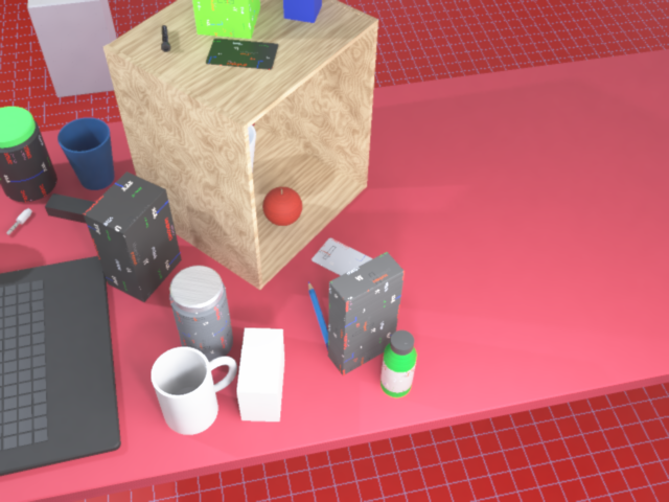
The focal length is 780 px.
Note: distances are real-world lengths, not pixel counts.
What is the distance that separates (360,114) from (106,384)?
21.16 inches

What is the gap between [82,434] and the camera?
100.7cm

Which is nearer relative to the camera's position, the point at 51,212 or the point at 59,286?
the point at 59,286

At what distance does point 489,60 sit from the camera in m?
2.594

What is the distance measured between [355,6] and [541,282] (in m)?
1.847

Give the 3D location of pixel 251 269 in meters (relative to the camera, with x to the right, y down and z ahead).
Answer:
(-0.122, 0.027, 1.144)

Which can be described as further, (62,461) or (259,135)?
(259,135)

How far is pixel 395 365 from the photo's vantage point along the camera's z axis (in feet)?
3.277

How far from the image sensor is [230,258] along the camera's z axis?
1166 millimetres

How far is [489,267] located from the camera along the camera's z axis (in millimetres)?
1203

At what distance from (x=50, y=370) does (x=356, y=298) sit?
0.443m

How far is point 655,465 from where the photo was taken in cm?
171.1

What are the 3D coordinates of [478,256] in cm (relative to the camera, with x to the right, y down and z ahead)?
(22.4, 0.9, 121.6)

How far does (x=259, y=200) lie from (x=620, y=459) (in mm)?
1027

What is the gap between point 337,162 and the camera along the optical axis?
4.279 ft

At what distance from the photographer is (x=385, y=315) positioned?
1026 millimetres

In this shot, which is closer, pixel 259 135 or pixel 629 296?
pixel 629 296
